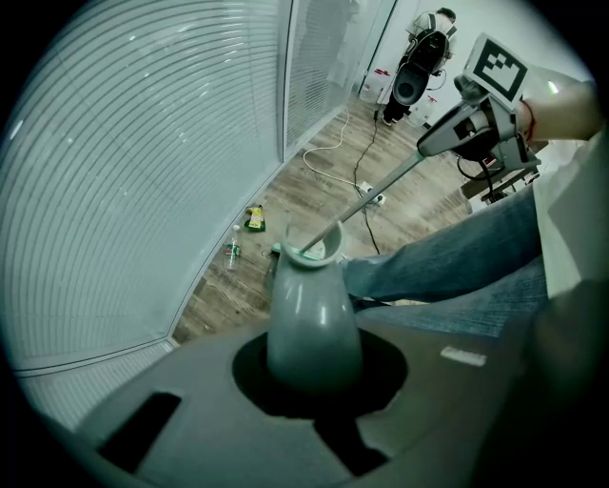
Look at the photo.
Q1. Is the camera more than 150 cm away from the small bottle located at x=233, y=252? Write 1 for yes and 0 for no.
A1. 0

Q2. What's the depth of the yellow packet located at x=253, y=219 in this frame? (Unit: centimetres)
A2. The camera is 73.7 cm from the yellow packet located at x=253, y=219.

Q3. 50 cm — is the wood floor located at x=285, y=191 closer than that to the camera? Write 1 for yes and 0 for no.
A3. 0

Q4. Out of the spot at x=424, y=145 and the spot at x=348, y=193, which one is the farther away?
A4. It's the spot at x=348, y=193.

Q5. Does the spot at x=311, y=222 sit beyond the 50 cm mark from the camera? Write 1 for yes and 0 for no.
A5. 1

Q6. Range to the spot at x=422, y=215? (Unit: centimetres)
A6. Somewhere near 95.4 cm.

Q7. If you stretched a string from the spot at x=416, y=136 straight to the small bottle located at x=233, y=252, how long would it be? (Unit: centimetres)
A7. I get 249.2 cm.

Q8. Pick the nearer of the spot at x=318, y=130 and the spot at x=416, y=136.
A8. Pretty sure it's the spot at x=318, y=130.

